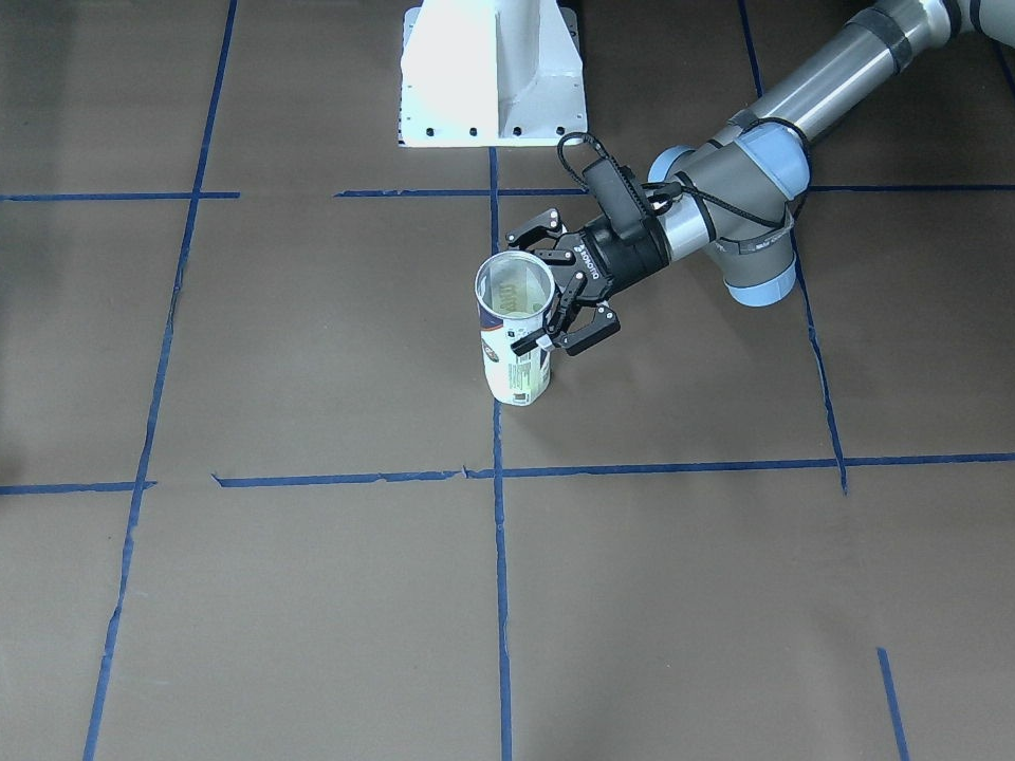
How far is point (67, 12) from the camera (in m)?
1.087
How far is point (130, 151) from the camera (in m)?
0.996
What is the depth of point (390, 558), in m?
0.790
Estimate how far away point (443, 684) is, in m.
0.744
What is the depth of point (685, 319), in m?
0.927
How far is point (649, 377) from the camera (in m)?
0.889
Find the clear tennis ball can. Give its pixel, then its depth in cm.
(515, 290), 76.2 cm
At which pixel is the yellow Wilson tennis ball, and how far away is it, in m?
(510, 295), 0.765 m
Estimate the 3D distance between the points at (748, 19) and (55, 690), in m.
1.267
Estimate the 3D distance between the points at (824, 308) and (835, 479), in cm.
23.2
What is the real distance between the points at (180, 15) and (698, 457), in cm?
100.5
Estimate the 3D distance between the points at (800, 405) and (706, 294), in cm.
18.4
